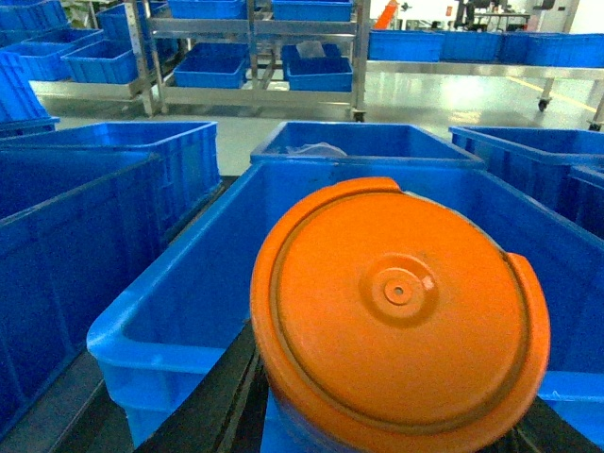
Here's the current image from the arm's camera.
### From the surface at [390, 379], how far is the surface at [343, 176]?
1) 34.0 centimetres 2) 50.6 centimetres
2

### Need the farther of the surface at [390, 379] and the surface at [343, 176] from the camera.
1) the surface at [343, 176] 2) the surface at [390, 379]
1

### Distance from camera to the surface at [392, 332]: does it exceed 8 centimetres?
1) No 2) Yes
1

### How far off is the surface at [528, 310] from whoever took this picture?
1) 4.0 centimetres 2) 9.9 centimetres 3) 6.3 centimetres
3

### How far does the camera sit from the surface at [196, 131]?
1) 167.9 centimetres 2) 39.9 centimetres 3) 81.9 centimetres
3

